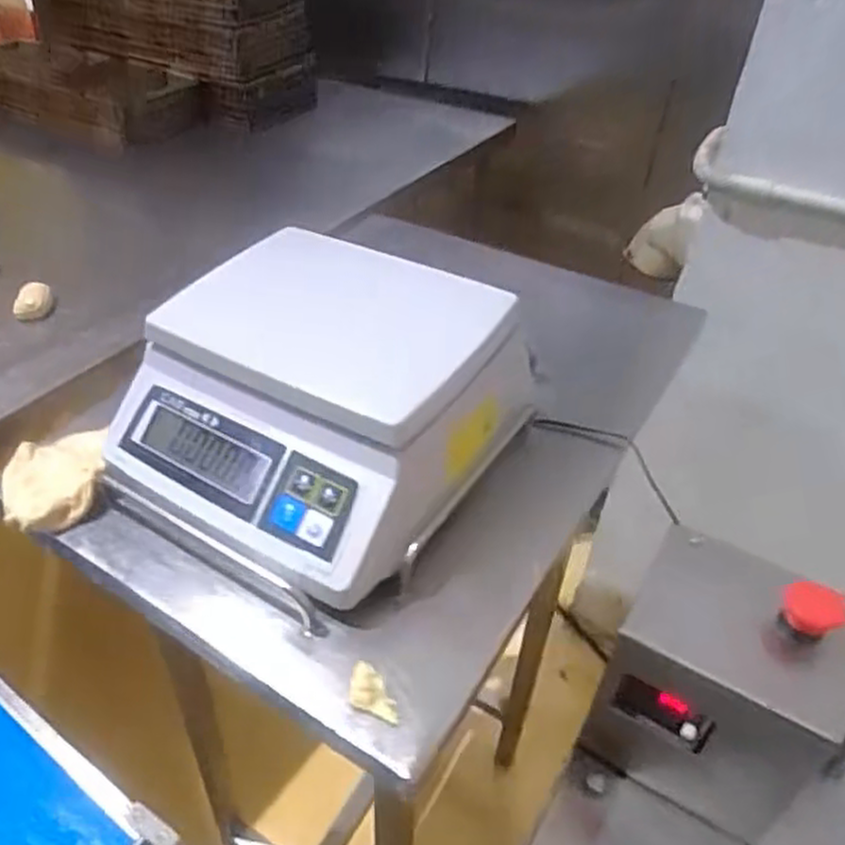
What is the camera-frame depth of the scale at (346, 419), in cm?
57.9
